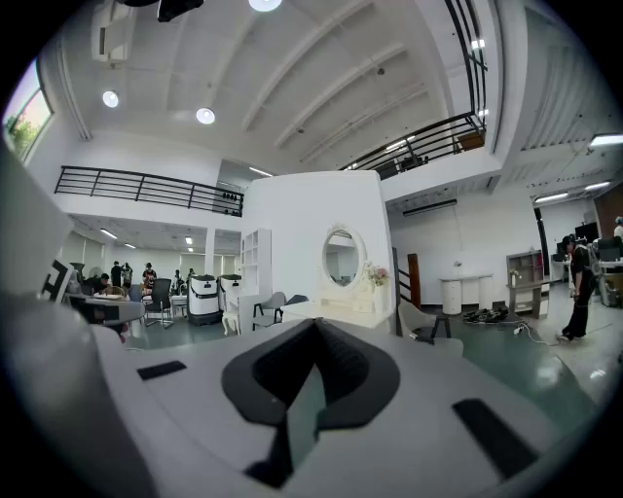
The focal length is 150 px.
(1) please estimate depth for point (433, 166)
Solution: 203 cm from the camera.
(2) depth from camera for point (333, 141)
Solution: Close to 514 cm.
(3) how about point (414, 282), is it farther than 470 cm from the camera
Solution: No.
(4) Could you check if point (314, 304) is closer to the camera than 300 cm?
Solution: Yes.
